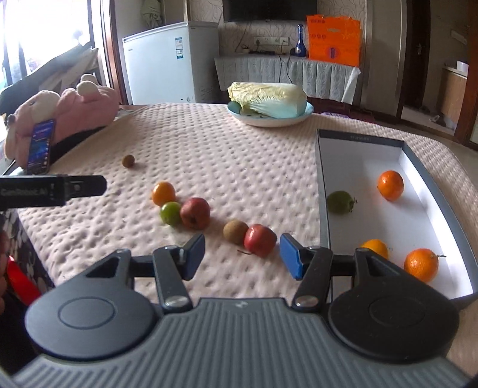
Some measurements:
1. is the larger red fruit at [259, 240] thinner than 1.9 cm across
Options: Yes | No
No
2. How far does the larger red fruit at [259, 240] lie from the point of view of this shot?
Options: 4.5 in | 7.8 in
7.8 in
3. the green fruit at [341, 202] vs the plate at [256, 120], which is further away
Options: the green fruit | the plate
the plate
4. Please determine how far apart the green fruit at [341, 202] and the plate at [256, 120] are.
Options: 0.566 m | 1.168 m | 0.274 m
0.274 m
